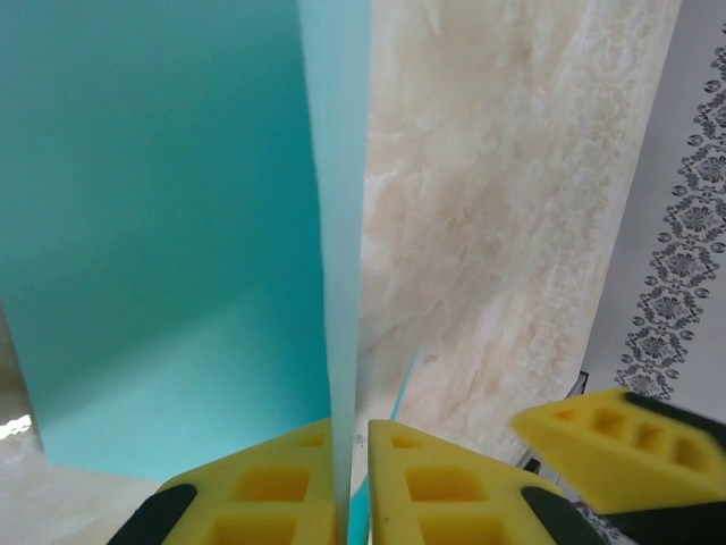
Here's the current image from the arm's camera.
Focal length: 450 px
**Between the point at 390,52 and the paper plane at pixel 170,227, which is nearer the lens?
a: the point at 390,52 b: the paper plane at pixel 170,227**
b

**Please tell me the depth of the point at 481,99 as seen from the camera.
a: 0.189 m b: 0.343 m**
a

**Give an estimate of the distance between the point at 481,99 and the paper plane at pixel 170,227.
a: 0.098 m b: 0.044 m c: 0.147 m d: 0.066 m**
c

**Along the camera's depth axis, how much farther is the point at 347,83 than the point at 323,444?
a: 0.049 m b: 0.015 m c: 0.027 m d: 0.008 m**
a

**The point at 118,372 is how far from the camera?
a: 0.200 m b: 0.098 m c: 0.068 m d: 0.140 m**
b

